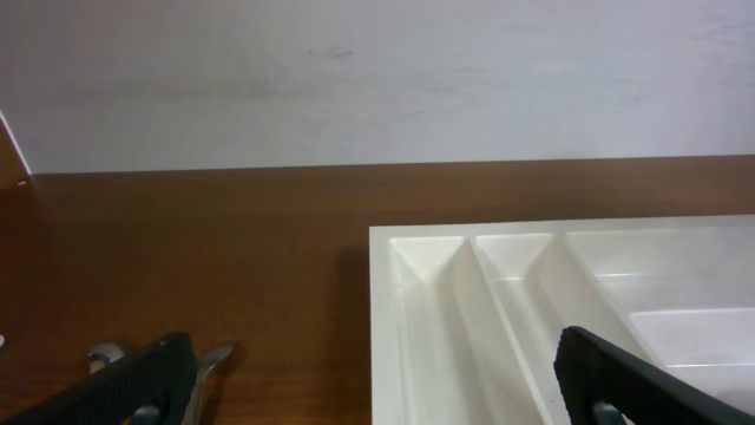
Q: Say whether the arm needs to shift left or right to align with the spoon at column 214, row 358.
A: left
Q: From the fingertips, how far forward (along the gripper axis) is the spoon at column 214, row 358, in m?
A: 0.142
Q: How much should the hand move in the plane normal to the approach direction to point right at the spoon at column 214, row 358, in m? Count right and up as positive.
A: (-0.126, -0.155)
